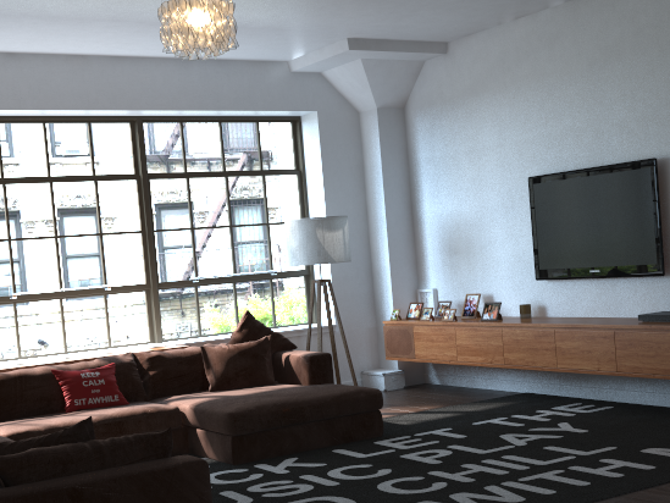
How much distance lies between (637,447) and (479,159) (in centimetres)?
357

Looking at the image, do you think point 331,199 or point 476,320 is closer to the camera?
point 476,320

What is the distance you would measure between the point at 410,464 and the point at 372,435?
1.01 meters

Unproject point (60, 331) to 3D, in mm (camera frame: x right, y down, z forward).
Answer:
(-2238, 656, 8935)

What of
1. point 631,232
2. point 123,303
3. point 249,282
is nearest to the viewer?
point 631,232

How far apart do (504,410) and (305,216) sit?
307 centimetres

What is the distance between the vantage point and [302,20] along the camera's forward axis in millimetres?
8062

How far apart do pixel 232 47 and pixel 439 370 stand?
438 centimetres

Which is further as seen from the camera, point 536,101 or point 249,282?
point 249,282

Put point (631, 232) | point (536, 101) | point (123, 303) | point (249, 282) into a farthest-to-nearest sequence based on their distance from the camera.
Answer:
point (249, 282), point (123, 303), point (536, 101), point (631, 232)

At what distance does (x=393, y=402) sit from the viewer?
889 cm

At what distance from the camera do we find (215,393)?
764cm

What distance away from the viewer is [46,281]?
887 centimetres

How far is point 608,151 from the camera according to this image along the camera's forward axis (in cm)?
783

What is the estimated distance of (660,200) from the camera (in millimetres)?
7429

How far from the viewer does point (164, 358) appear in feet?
26.1

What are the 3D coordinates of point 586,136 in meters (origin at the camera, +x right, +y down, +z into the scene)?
(1.87, -0.86, 8.01)

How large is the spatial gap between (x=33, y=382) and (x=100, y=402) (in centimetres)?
46

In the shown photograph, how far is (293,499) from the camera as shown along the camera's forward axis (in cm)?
558

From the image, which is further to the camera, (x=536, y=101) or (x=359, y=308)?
(x=359, y=308)

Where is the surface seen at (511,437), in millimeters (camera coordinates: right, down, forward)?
(1124, 1181, 6784)

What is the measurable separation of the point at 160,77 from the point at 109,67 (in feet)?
1.42

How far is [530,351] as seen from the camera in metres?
8.01
